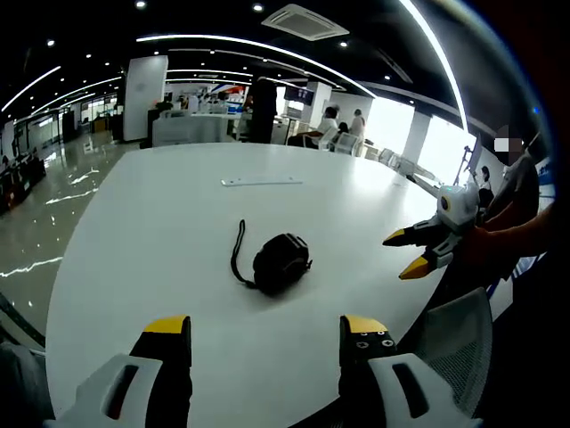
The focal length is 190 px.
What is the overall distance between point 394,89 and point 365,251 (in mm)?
5728

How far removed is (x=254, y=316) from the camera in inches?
9.75

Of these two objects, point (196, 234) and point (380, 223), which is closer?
point (196, 234)

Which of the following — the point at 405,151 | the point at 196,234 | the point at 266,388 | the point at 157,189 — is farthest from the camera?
the point at 405,151

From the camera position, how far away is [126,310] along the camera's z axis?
198 mm

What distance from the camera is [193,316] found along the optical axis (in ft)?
0.746

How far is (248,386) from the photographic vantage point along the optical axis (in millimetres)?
163

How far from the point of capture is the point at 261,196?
0.525 m

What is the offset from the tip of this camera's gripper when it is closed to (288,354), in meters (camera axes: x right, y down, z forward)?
(0.015, 0.111, 0.091)

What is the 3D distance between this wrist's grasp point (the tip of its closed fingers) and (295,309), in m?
0.168

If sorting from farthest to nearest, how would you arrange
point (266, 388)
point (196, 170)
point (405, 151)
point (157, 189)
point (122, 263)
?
point (405, 151) → point (196, 170) → point (157, 189) → point (122, 263) → point (266, 388)

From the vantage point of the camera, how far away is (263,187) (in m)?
0.575

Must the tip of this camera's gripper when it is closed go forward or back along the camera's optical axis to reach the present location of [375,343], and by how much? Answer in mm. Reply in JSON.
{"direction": "back", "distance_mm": 46}

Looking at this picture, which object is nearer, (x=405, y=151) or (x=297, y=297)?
(x=297, y=297)

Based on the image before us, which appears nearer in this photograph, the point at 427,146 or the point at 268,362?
the point at 268,362

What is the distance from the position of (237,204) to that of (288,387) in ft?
1.345

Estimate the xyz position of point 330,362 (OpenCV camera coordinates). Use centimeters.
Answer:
(7.7, 18.6, 19.9)

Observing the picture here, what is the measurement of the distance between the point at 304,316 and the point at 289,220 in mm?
245

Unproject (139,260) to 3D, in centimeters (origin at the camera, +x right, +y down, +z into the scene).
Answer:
(-24.5, 6.4, 27.6)

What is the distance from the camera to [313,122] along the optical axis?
4.964m

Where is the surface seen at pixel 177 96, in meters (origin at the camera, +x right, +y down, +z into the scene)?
(-2.725, -3.645, 3.892)

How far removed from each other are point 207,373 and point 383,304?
0.310 metres

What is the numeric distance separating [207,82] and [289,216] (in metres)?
6.151

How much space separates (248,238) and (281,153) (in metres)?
0.699

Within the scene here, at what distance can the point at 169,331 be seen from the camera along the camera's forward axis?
0.242 ft

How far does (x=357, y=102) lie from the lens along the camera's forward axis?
4647mm

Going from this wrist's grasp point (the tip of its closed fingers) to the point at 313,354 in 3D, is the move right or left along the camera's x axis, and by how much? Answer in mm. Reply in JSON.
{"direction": "right", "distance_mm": 51}
